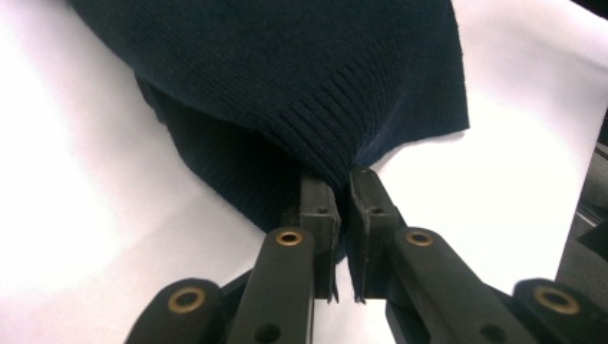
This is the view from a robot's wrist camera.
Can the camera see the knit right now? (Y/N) Y.
